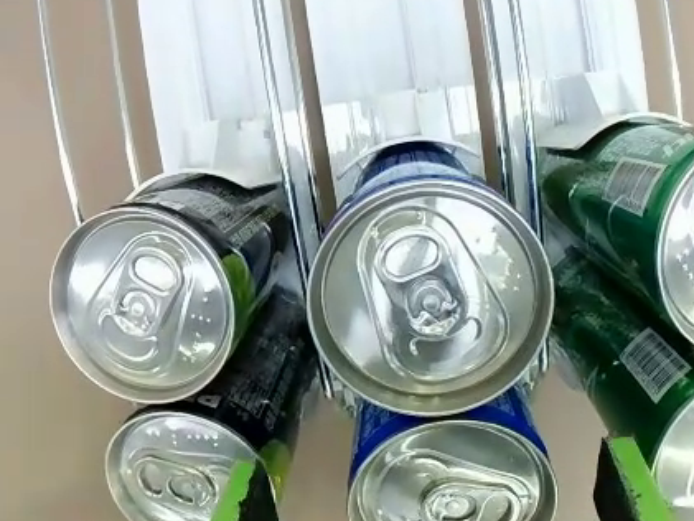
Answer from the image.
The additional distance from the camera to the surface at 300,474, beyond the surface at 617,497, is 18.2 centimeters.
Between the surface at 673,231 and the surface at 94,422, the one more in the foreground is the surface at 673,231.
Of the surface at 234,42 and the surface at 68,454, the more distant from the viewpoint is the surface at 68,454.
In the real scene, the surface at 234,42 and the surface at 300,474 are separated by 21.6 centimeters, point to point.
The picture puts the surface at 684,162 at a depth of 11.4 centimeters.
Between the surface at 94,422 and the surface at 617,497, the distance is 27.9 centimeters.
